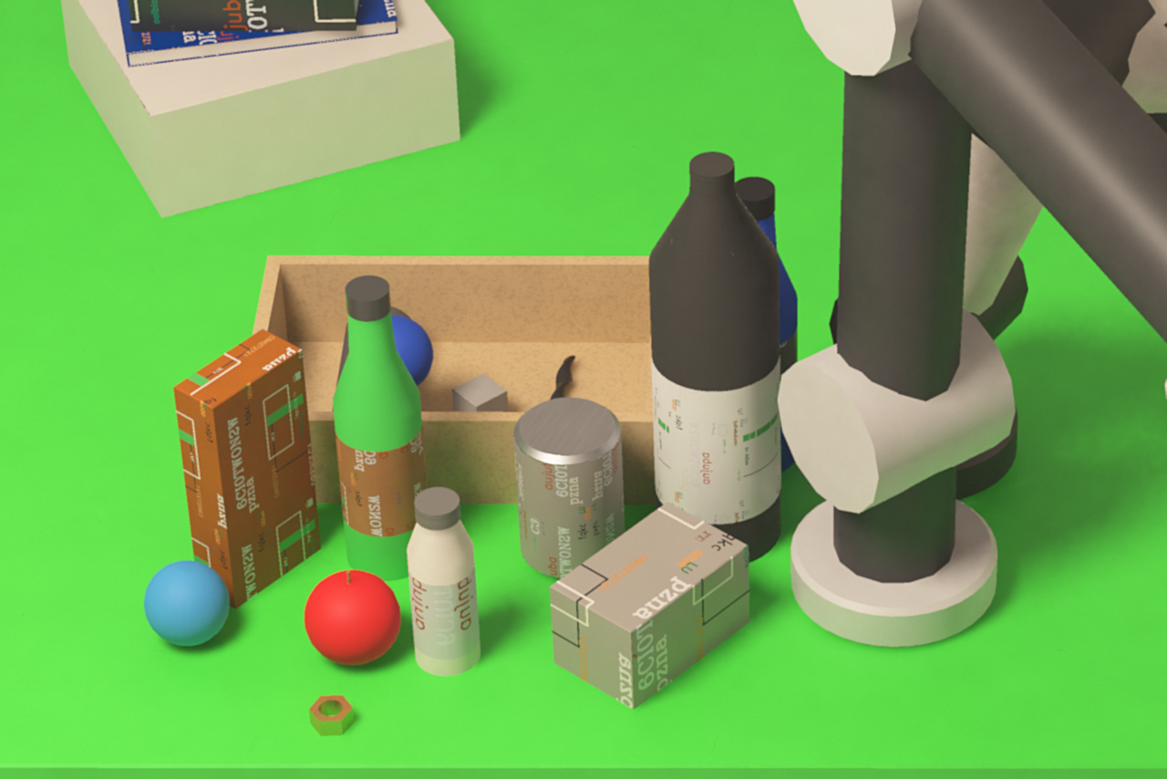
Measure the can at [568, 482] for me, longest side. Measure in centimetres.

12

Measure the box at [650, 605] for me, longest side. Measure in centimetres.

15

What width must the gripper clear to close on the can at [568, 482] in centimetres?

7

